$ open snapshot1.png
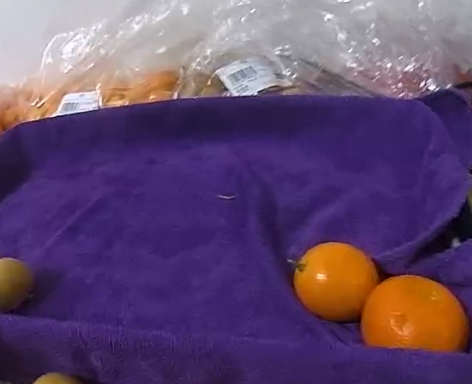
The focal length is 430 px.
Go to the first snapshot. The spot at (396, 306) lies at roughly 138mm from the camera.
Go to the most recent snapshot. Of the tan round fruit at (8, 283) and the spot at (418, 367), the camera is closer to the spot at (418, 367).
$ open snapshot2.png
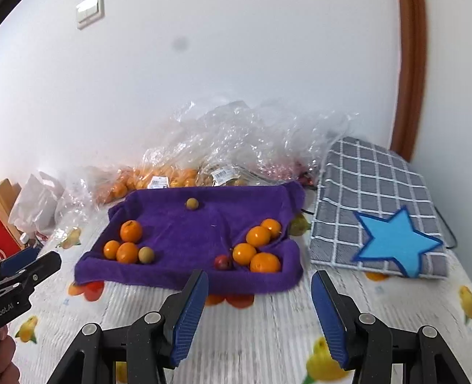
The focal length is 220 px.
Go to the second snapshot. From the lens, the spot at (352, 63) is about 442mm away.
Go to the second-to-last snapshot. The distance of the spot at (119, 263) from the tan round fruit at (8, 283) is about 60mm.
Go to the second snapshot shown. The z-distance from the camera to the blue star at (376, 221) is 324mm.
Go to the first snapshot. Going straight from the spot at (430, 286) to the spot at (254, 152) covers 170mm.
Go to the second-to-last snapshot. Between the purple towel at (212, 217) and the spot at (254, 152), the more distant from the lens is the spot at (254, 152).
